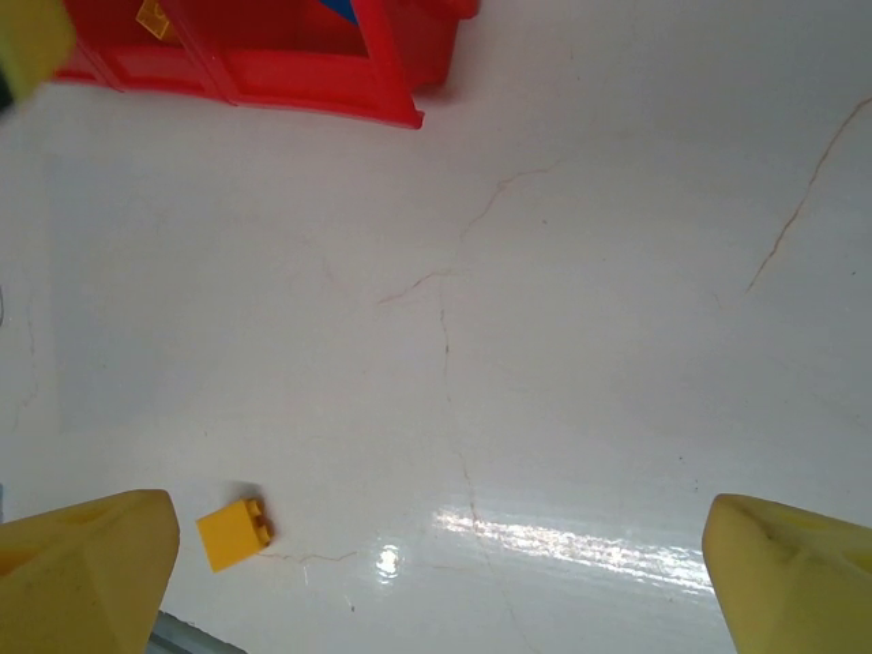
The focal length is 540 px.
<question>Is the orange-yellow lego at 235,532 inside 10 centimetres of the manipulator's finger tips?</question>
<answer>Nope.</answer>
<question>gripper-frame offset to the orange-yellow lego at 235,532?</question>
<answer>Left by 11.8 centimetres, down by 17.2 centimetres and forward by 15.2 centimetres.</answer>
